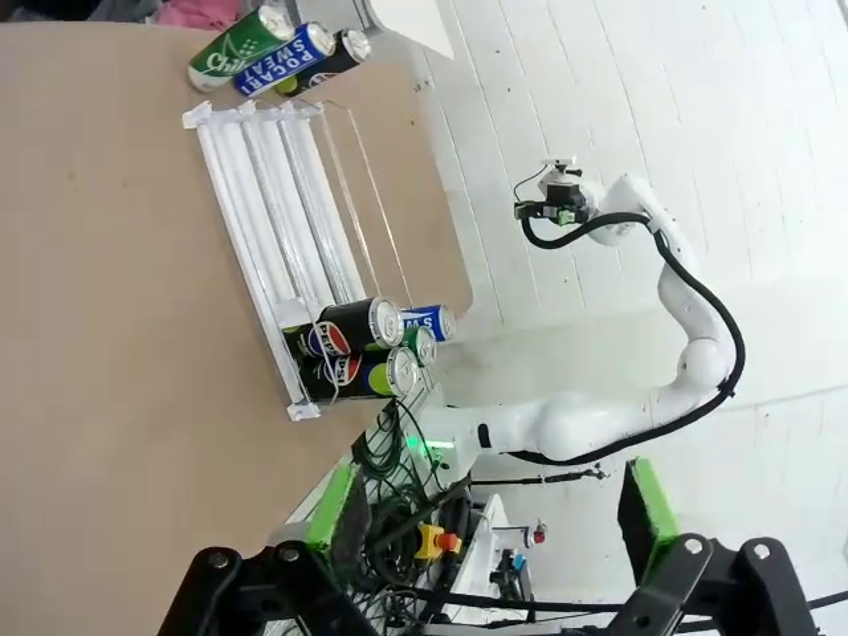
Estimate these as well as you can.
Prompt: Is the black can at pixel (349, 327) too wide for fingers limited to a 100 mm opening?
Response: no

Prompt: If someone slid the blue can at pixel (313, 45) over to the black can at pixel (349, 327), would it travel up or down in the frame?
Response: down

